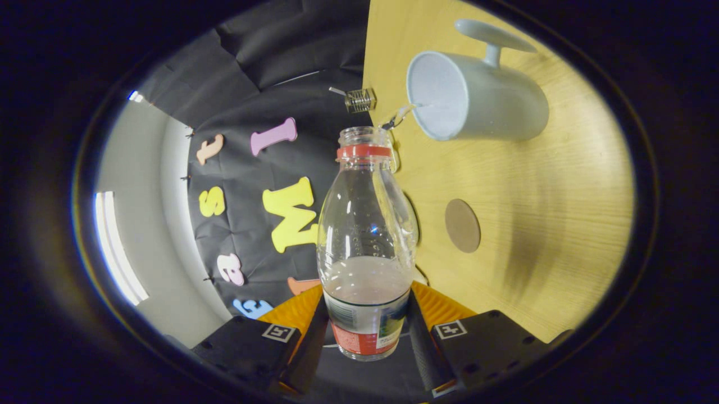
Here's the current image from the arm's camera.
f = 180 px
The camera sees the surface at (x=327, y=220) at a depth of 10.2 cm.
Of the round brown coaster at (x=463, y=225) and the surface at (x=383, y=317), the one nearer the lens is the surface at (x=383, y=317).
Checking the surface at (x=497, y=233) against the surface at (x=260, y=142), the farther from the camera turns out to be the surface at (x=260, y=142).
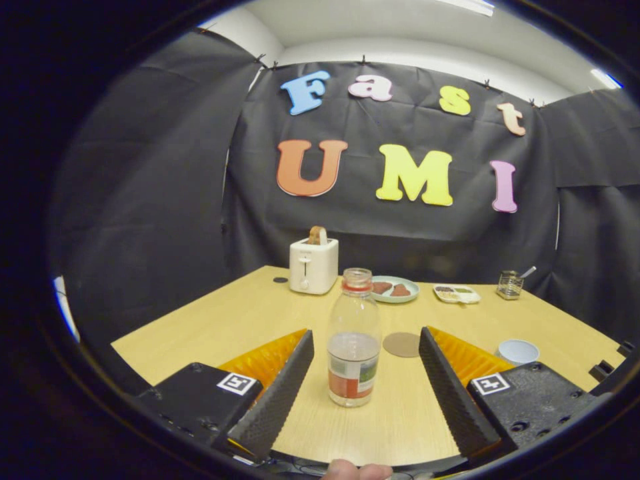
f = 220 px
The camera sees the surface at (x=393, y=210) at a depth of 85.9 cm.
Of the round brown coaster at (x=402, y=345) and the green plate at (x=395, y=289), the one nearer the lens is the round brown coaster.
Checking the white toaster at (x=313, y=265) against the wooden table at (x=213, y=327), the farther from the camera turns out to be the white toaster.
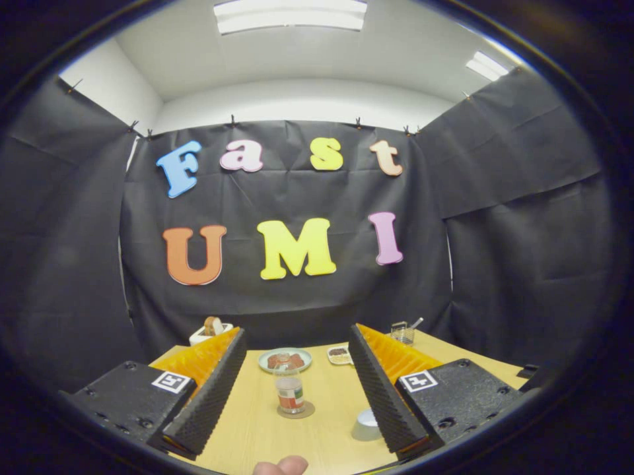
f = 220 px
The camera sees the spoon at (x=417, y=323) at a depth of 75.9 cm.
Of the surface at (x=128, y=333) and the surface at (x=189, y=129), the one nearer the lens is the surface at (x=128, y=333).
Checking the surface at (x=205, y=178) against the small white dish at (x=339, y=355), the farther from the camera turns out to be the surface at (x=205, y=178).
